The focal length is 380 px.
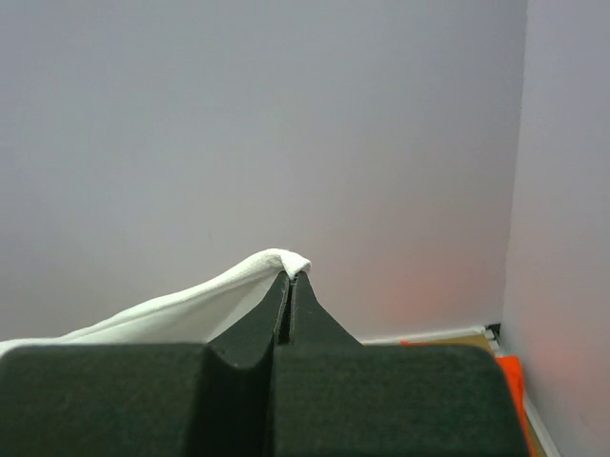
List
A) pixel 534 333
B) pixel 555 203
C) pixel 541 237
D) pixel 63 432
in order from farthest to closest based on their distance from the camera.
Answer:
1. pixel 534 333
2. pixel 541 237
3. pixel 555 203
4. pixel 63 432

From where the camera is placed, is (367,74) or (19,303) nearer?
(367,74)

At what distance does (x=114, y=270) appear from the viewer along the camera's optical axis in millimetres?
737

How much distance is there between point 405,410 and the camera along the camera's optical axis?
0.101 feet

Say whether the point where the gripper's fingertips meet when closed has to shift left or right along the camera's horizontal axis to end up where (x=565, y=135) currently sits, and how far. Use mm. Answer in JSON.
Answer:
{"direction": "right", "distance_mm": 328}

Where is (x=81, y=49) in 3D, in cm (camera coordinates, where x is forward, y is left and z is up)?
(53.0, 32.4, 26.1)

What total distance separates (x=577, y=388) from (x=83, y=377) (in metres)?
0.66

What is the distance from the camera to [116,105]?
1.871ft

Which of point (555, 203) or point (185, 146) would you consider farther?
point (185, 146)

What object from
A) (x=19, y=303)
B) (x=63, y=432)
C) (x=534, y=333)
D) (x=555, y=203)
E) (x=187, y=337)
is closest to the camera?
(x=63, y=432)

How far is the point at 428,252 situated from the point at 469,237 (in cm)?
7.8

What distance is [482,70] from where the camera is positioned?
533mm

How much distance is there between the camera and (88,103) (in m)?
0.57

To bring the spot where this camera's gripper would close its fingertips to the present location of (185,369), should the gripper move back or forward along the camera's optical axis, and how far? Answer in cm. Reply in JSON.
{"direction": "back", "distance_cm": 11.4}

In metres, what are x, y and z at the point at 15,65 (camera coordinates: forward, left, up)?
(0.542, 0.428, 0.242)

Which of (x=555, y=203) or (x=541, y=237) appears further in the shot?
(x=541, y=237)

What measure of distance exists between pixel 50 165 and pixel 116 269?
226mm

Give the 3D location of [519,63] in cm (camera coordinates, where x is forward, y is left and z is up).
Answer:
(52.7, -30.3, 23.9)

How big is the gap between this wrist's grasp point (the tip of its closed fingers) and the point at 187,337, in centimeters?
6.9

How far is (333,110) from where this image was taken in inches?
22.40

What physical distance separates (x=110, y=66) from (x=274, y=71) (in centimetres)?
24.0

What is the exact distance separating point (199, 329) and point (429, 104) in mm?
506

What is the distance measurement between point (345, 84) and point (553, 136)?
0.952ft

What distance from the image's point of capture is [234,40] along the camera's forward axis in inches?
20.52

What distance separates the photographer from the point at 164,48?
0.53 metres

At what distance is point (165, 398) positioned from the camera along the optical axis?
3.2cm

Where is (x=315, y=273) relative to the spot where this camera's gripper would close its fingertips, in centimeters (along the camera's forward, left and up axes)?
(58.2, -2.2, -6.5)
